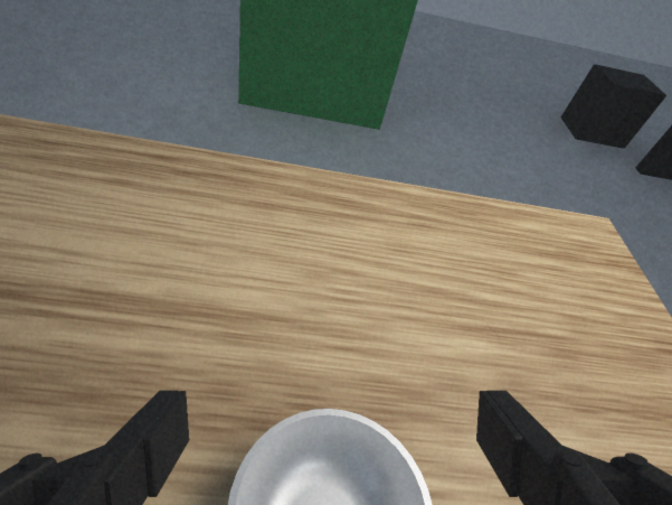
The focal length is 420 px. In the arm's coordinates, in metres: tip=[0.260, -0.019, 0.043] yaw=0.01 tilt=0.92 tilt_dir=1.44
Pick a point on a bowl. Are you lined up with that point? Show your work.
Bowl: at (329, 483)
Where the gripper would land, going straight down: (304, 477)
Offset right in the picture ≈ 0.012 m
Offset up in the picture ≈ -0.001 m
Picture right, in the arm's axes = (cos(yaw), sin(yaw)) = (cos(0.01), sin(0.01)) = (1.000, 0.010)
Picture up, in the arm's axes = (-sin(yaw), cos(yaw)) = (-0.010, 1.000)
Move = offset right × picture right + offset up × picture up = 0.012 × (1.000, 0.010) + (-0.001) × (-0.010, 1.000) = (0.012, -0.001) m
Target = tip + move = (0.260, -0.019) + (0.012, -0.001) = (0.272, -0.020) m
Distance to move = √(0.012² + (-0.001)²) = 0.012 m
Lined up (within 0.02 m)? 0.012 < 0.02, so yes
